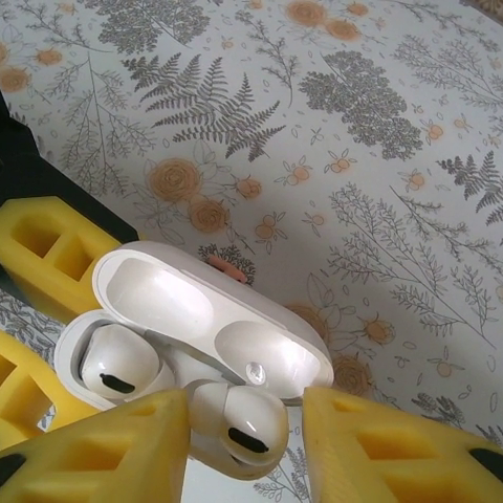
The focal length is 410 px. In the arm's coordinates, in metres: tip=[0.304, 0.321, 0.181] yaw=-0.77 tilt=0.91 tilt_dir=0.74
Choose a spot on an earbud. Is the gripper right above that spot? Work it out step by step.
Earbud: at (247, 418)
Where the gripper would land: (245, 407)
Offset right in the picture ~ 0.001 m
Offset up in the picture ~ -0.002 m
Picture right, in the arm's axes = (cos(yaw), sin(yaw)) = (cos(-0.77), sin(-0.77)) = (0.718, -0.696)
Picture up, in the arm's axes = (-sin(yaw), cos(yaw)) = (0.696, 0.718)
Move = offset right * picture right + offset up * picture up = 0.001 * (0.718, -0.696) + (-0.002) * (0.696, 0.718) = (-0.001, -0.002) m
Goal = tip + move = (0.304, 0.321) + (-0.001, -0.002) = (0.303, 0.319) m
Distance to move = sqrt((-0.001)**2 + (-0.002)**2) = 0.002 m
Lined up (within 0.02 m)? 0.002 < 0.02, so yes
